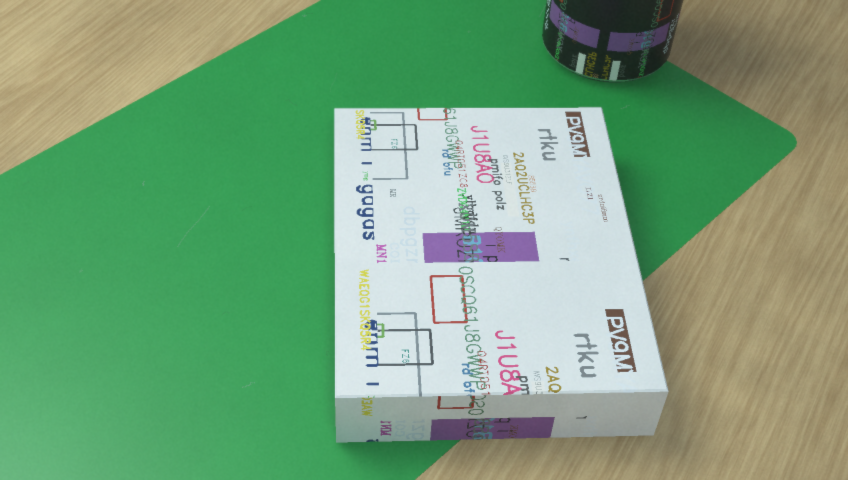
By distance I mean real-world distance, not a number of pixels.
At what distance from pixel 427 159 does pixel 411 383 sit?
0.130m

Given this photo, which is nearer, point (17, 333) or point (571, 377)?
point (571, 377)

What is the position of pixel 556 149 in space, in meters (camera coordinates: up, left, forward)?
(0.044, -0.064, 0.562)

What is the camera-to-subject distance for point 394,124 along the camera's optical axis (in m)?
0.569

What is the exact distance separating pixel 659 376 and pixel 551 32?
0.246 m

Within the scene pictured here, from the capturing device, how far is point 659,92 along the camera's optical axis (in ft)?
2.122

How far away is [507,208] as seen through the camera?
1.752 feet

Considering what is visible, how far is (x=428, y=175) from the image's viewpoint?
546mm

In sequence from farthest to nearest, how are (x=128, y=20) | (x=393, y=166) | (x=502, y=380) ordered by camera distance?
(x=128, y=20), (x=393, y=166), (x=502, y=380)

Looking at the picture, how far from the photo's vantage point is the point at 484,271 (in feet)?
1.666

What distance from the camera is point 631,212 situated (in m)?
0.583

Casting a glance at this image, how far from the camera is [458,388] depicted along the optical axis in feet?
1.527

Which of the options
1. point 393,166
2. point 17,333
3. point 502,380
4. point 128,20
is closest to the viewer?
point 502,380

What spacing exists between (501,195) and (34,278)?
8.63 inches

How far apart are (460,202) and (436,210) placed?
12 mm

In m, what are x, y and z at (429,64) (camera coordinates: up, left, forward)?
(0.099, -0.003, 0.655)

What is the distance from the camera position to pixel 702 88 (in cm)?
65.1

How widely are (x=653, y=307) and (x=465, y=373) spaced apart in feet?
0.385

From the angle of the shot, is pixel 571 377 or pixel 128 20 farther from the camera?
pixel 128 20

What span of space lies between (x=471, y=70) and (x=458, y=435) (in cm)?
24.3

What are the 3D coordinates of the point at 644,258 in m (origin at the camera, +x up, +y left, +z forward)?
(-0.009, -0.106, 0.562)

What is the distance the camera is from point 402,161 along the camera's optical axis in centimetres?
55.2
